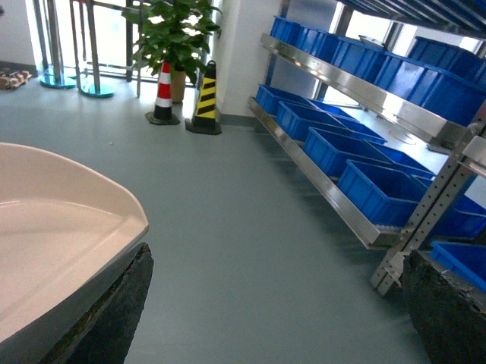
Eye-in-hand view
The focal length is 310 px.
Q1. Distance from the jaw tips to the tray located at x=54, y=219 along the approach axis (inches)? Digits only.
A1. 5.3

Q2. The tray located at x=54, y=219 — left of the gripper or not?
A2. yes

